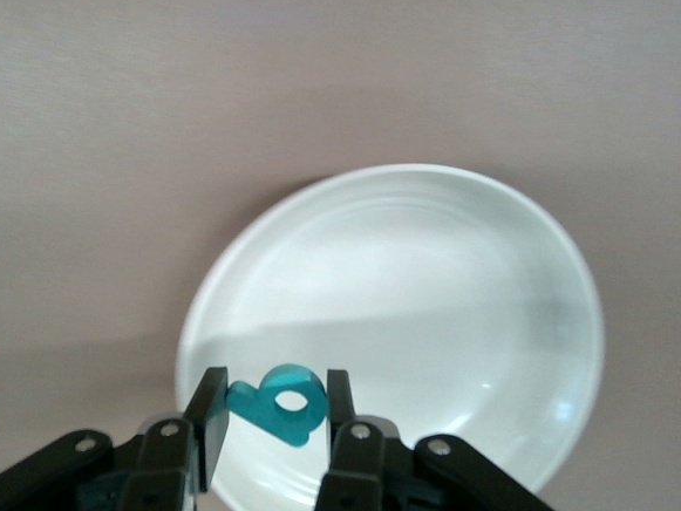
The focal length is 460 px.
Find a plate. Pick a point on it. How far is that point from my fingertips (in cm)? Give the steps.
Where the fingertips would meet: pixel (279, 396), depth ≈ 16.4 cm
Plate: pixel (421, 279), depth ≈ 22.3 cm
Ahead = object depth - fingertip depth = 22.3 - 16.4 = 5.9 cm
Right of the fingertips ≈ 6.6 cm
Down from the fingertips ≈ -3.6 cm
Distance = sqrt(ahead^2 + right^2 + down^2) = sqrt(5.9^2 + 6.6^2 + (-3.6)^2) = 9.6 cm
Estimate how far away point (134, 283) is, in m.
0.213
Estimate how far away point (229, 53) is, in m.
0.197
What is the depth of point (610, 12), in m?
0.210
